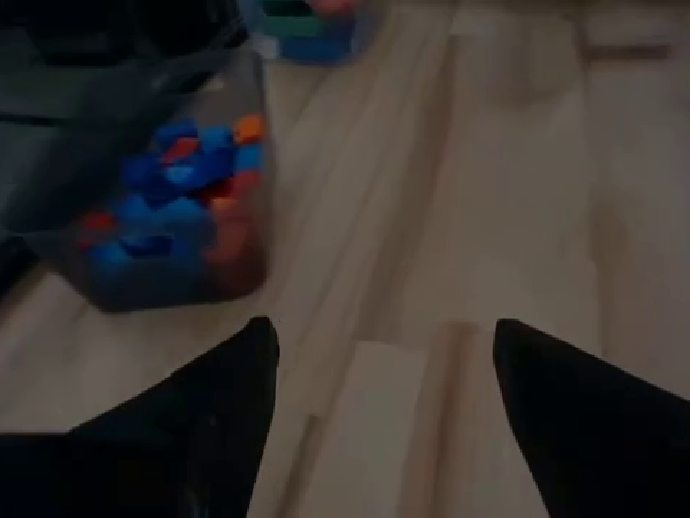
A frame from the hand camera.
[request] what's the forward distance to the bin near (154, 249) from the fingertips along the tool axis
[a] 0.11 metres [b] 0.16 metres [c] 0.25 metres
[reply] [b]
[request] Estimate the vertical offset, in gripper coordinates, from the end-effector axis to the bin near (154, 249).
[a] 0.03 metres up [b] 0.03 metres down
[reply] [b]
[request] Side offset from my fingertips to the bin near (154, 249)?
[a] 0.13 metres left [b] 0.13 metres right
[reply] [a]
